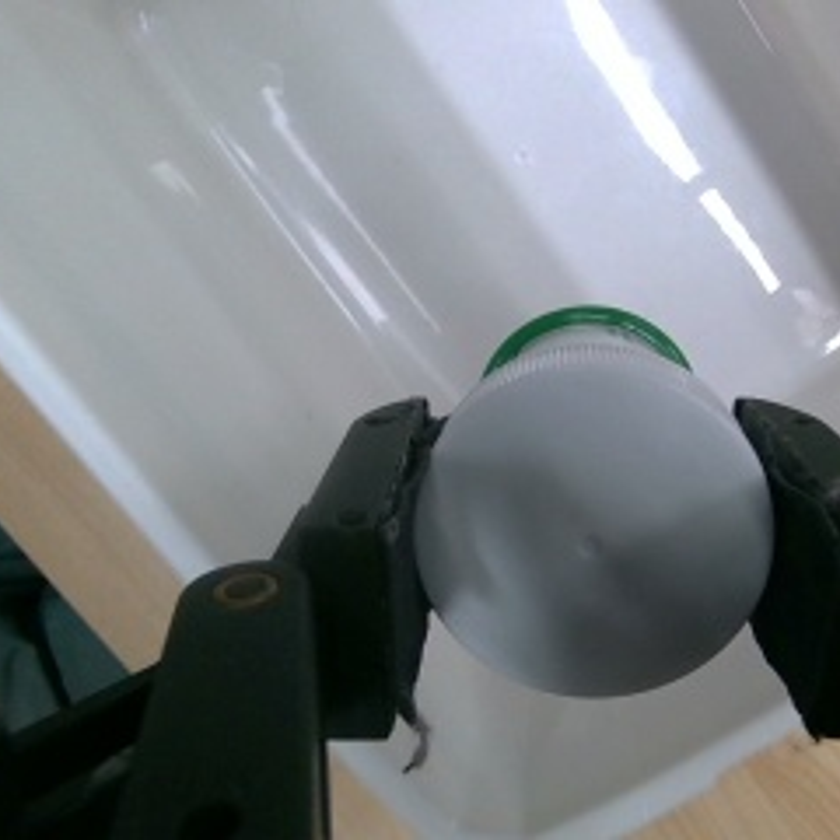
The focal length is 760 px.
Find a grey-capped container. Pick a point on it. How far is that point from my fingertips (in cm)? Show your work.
Where the fingertips would meet: at (580, 463), depth ~ 11.2 cm
Grey-capped container: at (593, 526), depth ~ 8.1 cm
Forward = object depth - fingertip depth = 8.1 - 11.2 = -3.1 cm
Right of the fingertips ~ -0.1 cm
Down from the fingertips ~ 0.5 cm
Total distance = sqrt(forward**2 + right**2 + down**2) = sqrt((-3.1)**2 + (-0.1)**2 + 0.5**2) = 3.1 cm
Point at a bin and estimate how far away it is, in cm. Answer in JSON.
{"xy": [306, 211], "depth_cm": 23.6}
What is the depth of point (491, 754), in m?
0.160
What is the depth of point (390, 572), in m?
0.073
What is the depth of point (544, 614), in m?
0.084
